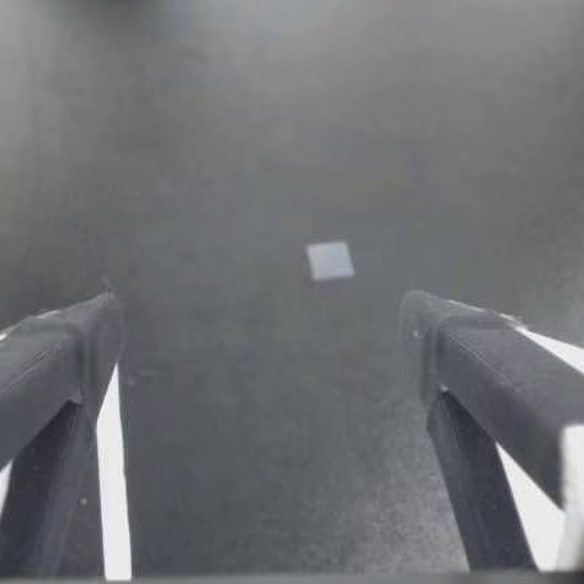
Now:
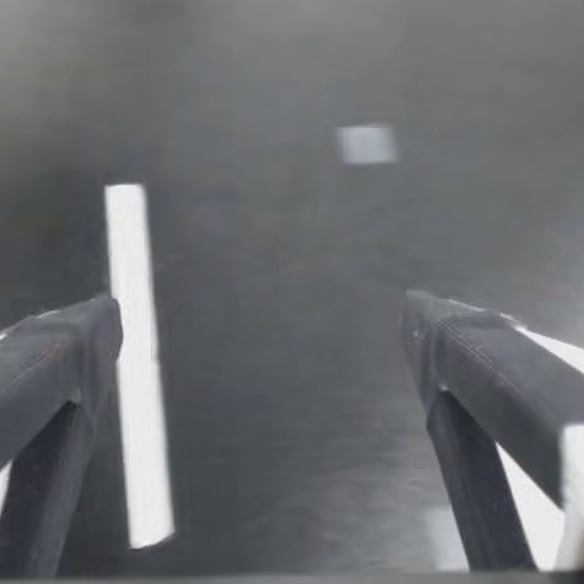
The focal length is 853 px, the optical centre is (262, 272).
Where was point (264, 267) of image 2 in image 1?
[236, 381]
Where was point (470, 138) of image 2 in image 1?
[426, 251]
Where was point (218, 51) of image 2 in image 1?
[188, 174]
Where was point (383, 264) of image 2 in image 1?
[349, 375]
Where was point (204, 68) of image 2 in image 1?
[176, 191]
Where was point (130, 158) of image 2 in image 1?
[107, 278]
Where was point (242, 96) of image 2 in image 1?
[212, 217]
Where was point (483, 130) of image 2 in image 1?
[439, 243]
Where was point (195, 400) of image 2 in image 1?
[173, 514]
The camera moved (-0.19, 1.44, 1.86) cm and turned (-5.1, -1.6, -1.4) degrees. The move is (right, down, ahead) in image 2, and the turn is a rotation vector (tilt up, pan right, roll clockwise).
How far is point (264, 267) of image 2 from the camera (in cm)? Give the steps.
Same point in image 1: (236, 381)
Lens distortion: small
Without the rotation = (236, 381) rotated by (5.1, 1.6, 1.4) degrees = (258, 304)
Shift in y = 304 - 267 = 37 px
Pixels from centre = 304 - 272 = 32 px
Depth = (focal length · move down - pixels from centre · move ahead) / shift = (853 · 1.44 - 32 · 1.86) / 37 = (1228.32 - 59.52) / 37 = 1168.8 / 37 = 31.6 cm
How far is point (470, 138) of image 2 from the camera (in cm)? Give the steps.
Same point in image 1: (426, 251)
Lens distortion: small
Without the rotation = (426, 251) rotated by (5.1, 1.6, 1.4) degrees = (453, 179)
Shift in y = 179 - 138 = 41 px
Pixels from centre = 179 - 272 = -93 px
Depth = (focal length · move down - pixels from centre · move ahead) / shift = (853 · 1.44 - (-93) · 1.86) / 41 = (1228.32 - (-172.98)) / 41 = 1401.3 / 41 = 34.2 cm
